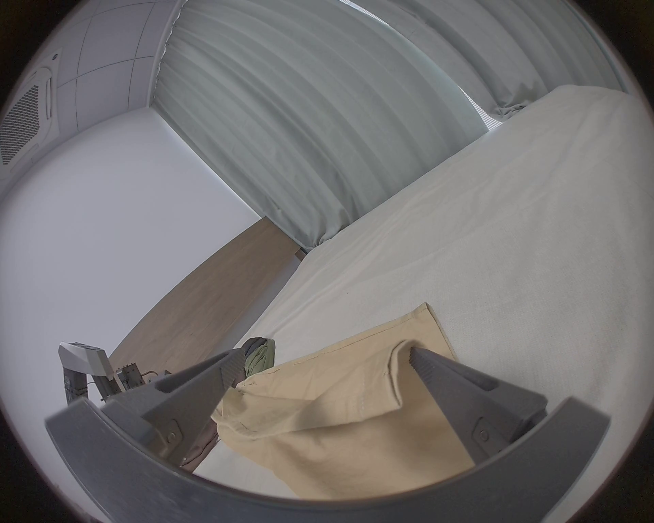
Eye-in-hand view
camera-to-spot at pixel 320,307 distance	49.2 cm
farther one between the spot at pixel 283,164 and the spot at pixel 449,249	the spot at pixel 283,164
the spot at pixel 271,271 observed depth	120.8 cm
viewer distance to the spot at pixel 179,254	91.9 cm
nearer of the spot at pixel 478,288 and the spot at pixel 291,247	the spot at pixel 478,288
